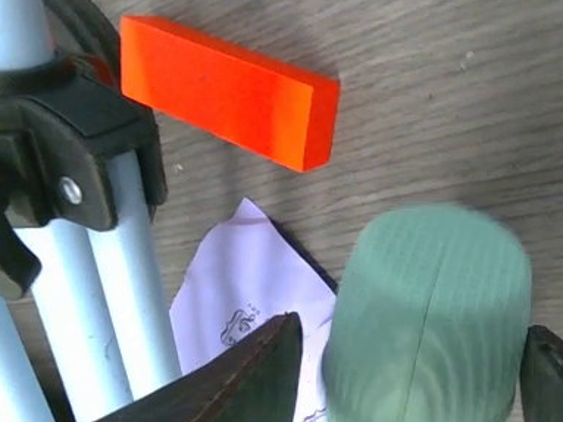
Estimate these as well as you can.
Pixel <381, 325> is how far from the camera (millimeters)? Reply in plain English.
The depth of pixel <381, 325> is 124 millimeters.

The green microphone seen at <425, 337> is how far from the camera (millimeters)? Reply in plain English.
The depth of the green microphone seen at <425, 337> is 119 millimeters.

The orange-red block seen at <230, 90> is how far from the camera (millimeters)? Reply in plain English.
The depth of the orange-red block seen at <230, 90> is 194 millimeters.

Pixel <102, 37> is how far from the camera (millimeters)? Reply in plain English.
The depth of pixel <102, 37> is 235 millimeters.

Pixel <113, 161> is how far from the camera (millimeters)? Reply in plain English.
The depth of pixel <113, 161> is 139 millimeters.

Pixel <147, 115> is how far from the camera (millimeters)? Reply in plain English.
The depth of pixel <147, 115> is 146 millimeters.

